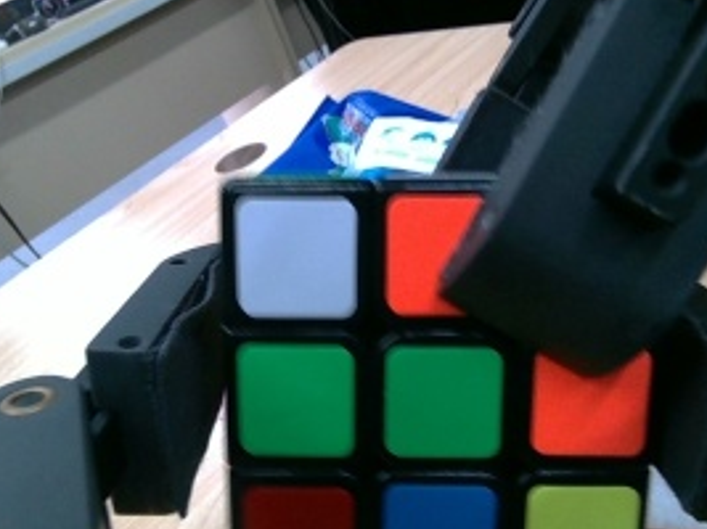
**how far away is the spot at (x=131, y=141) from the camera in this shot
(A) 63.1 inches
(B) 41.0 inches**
A

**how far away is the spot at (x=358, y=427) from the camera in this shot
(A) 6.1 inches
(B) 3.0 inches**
B

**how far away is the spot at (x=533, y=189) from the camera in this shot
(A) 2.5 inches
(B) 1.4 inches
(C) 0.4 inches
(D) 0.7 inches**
A

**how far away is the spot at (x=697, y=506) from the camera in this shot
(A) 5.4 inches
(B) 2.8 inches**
B

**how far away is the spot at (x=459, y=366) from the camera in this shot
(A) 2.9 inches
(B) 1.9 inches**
A

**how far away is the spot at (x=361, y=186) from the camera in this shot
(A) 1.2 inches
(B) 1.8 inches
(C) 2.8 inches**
C

